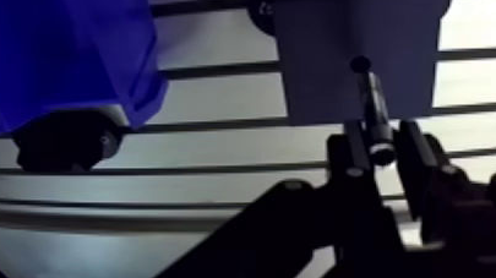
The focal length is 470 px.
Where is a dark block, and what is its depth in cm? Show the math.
Position in the image: (361, 3)
Edge pixels: (276, 33), (439, 22)
Apparent size = √((439 - 276)² + (33 - 22)²) = 163 px
True size ≈ 7.3 cm
Depth = focal length · true size / apparent size = 470 · 7.3 / 163 = 21.0 cm
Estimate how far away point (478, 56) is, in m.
0.300
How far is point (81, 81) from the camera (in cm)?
28.9
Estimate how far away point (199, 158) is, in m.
0.368
